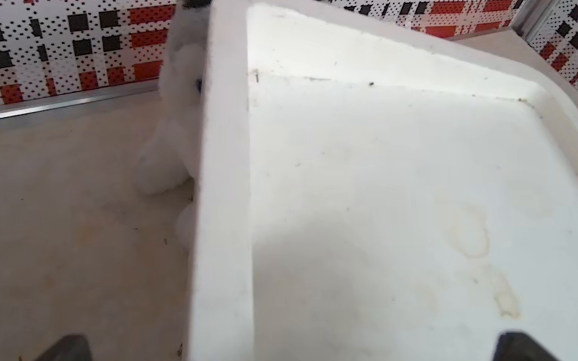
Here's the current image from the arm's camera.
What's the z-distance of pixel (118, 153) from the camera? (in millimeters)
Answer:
Its depth is about 432 millimeters.
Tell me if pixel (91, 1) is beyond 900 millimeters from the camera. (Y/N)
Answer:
N
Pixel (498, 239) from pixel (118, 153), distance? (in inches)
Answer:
Just about 14.5 inches.
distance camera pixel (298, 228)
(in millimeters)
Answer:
Approximately 140 millimeters.
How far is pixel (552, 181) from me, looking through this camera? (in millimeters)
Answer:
It's roughly 203 millimeters from the lens.
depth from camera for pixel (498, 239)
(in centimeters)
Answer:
Maybe 17.0 centimeters.
